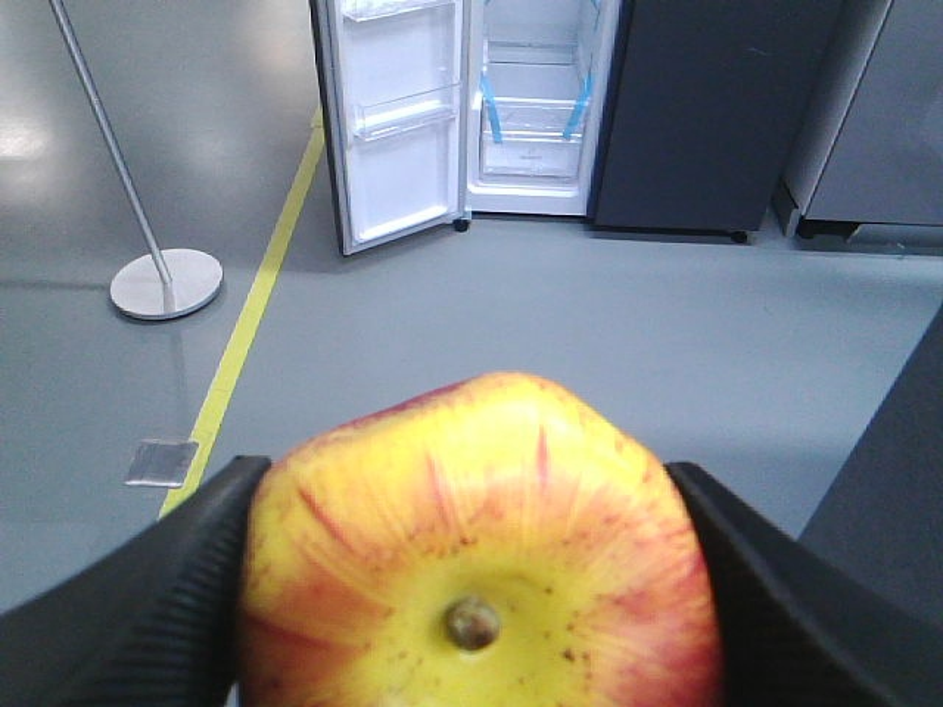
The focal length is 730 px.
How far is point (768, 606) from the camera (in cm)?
8.0
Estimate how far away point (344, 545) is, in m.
0.089
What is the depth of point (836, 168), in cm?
194.5
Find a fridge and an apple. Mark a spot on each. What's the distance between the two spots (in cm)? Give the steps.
Fridge: at (463, 103), depth ≈ 183.5 cm
Apple: at (473, 545), depth ≈ 9.0 cm
Difference across the image ≈ 59.9 cm
Depth difference = 183.5 - 9.0 = 174.5 cm
Straight-line distance = √(difference across the image² + depth difference²) = √(59.9² + 174.5²) = 184.5 cm
